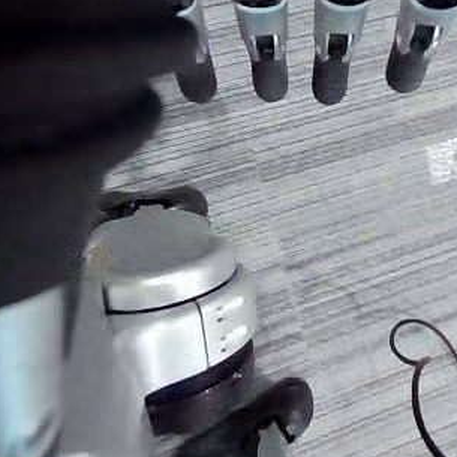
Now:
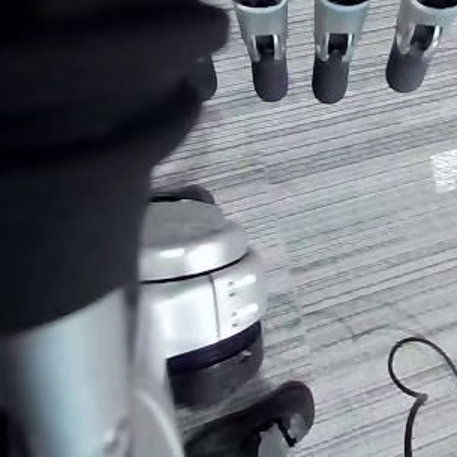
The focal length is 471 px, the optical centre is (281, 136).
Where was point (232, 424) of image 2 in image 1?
[231, 422]
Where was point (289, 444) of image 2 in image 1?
[289, 440]
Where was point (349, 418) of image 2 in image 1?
[349, 412]
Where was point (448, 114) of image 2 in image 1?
[444, 105]
